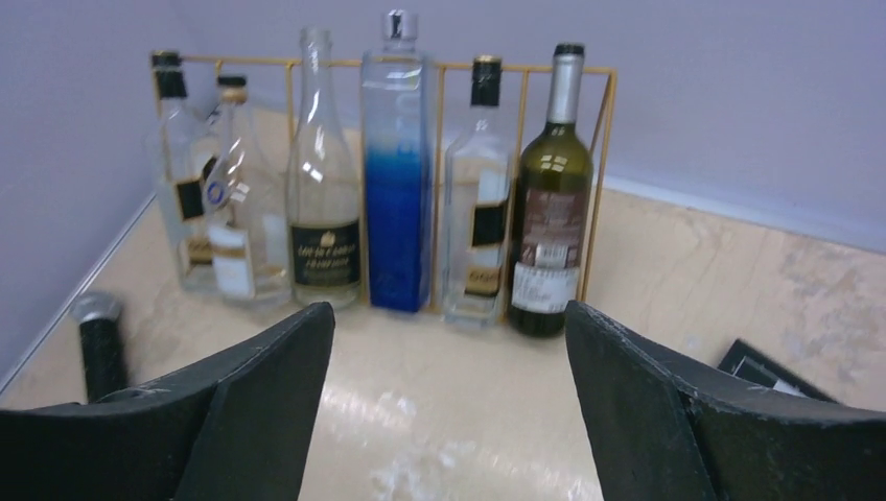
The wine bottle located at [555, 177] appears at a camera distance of 0.426 meters.
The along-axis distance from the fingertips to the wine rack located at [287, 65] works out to 0.405 meters.
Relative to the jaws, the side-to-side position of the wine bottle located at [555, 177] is 0.100 meters to the right.
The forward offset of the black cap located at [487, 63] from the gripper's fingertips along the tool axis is 0.342 meters.
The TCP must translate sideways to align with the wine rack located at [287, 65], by 0.175 meters to the left.
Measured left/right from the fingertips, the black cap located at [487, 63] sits 0.036 meters to the right.
